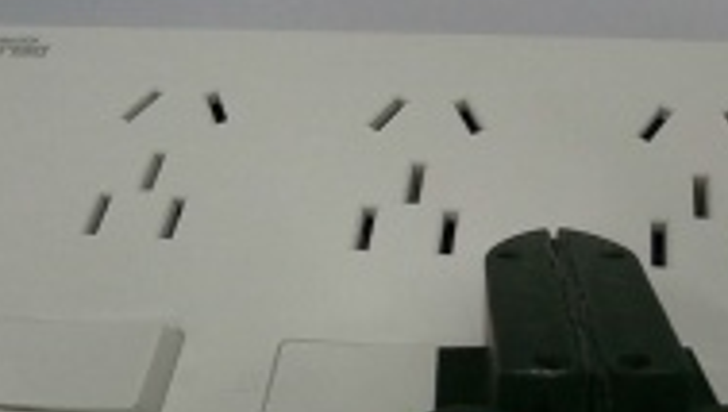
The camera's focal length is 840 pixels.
Camera distance of the point at (591,321)?
a) 3.2 inches b) 6.2 inches
Answer: a
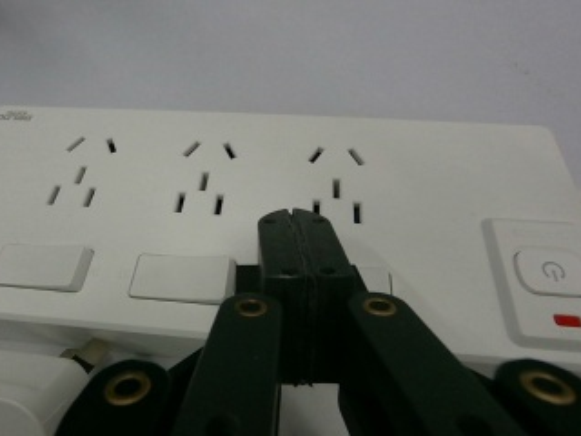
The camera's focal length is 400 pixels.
Camera distance of the point at (157,175)?
a) 10.1 inches b) 14.3 inches c) 5.1 inches d) 7.2 inches
Answer: c
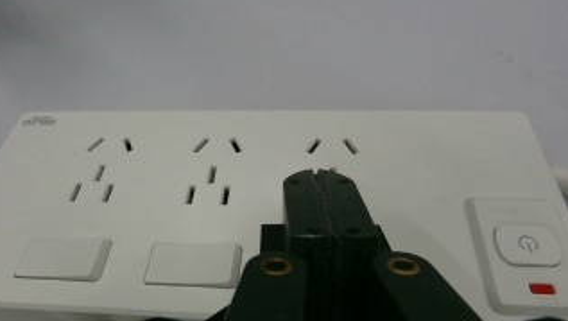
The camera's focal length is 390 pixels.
Camera distance of the point at (68,178)?
a) 1.5 inches b) 2.9 inches c) 5.7 inches
Answer: c
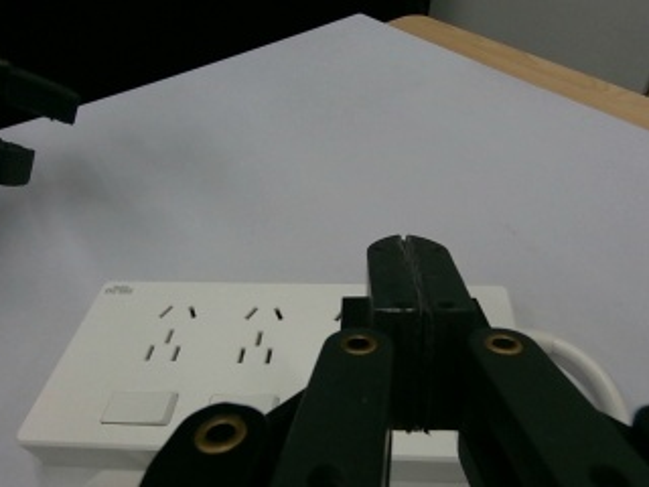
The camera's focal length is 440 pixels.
Camera distance of the point at (609,191)?
a) 5.5 inches b) 23.5 inches c) 11.4 inches
Answer: c
